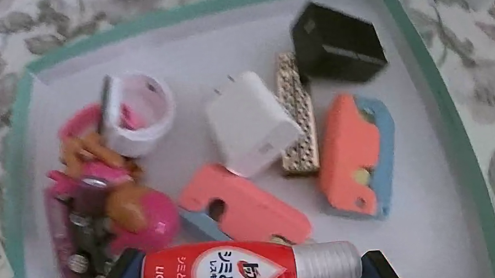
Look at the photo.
I need the width of the white charger block seen at (253,130). I need it in metres. Format: JSON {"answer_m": 0.040}
Depth of the white charger block seen at (253,130) from the viewer in metres? Format: JSON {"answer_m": 0.173}
